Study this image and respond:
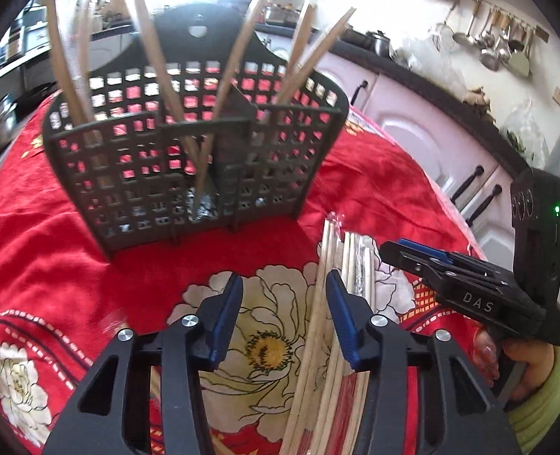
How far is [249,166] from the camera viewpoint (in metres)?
0.136

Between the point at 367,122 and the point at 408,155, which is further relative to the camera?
the point at 367,122

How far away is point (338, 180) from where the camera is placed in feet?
0.785

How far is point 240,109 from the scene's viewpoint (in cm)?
11.4

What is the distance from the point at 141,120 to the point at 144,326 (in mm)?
117

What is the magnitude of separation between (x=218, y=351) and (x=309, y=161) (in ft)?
0.437

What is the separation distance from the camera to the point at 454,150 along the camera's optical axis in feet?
1.179

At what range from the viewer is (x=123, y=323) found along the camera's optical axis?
0.354 ft

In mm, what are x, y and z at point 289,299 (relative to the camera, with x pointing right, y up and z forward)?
(6, -50, 151)

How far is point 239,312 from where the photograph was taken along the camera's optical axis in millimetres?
135

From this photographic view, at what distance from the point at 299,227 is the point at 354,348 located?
0.139 meters

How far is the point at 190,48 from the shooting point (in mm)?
108

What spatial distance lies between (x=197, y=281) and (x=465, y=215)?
51.4cm

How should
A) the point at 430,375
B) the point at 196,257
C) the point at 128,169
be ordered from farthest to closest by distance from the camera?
the point at 196,257
the point at 128,169
the point at 430,375

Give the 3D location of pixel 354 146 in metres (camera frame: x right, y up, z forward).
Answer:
(0.108, 0.117, 0.298)

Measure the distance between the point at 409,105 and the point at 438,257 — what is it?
46.0 centimetres

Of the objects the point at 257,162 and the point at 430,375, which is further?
the point at 257,162

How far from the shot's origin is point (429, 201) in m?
0.297

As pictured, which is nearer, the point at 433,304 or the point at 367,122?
the point at 433,304

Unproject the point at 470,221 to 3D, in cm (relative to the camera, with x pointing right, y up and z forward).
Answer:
(40.1, 1.3, 34.7)

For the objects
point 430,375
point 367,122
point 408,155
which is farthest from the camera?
point 367,122

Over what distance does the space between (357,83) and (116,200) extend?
678 millimetres

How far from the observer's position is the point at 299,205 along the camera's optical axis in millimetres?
192
